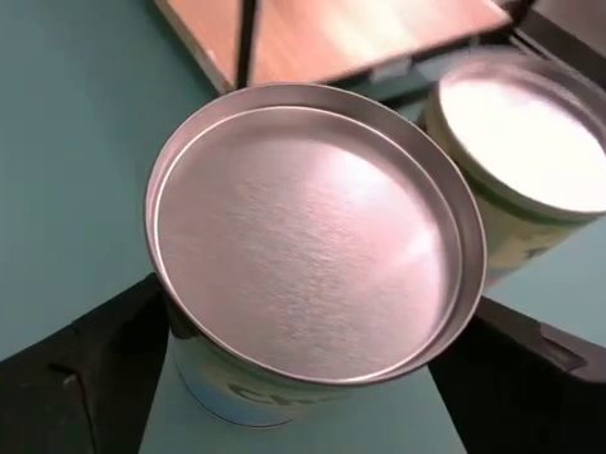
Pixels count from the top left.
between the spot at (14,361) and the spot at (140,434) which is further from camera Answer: the spot at (140,434)
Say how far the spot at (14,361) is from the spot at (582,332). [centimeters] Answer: 25 cm
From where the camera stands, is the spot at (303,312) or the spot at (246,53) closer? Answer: the spot at (303,312)
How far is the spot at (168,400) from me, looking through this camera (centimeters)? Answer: 16 cm
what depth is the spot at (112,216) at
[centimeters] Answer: 20 cm
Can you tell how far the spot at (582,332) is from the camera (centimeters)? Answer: 22 cm
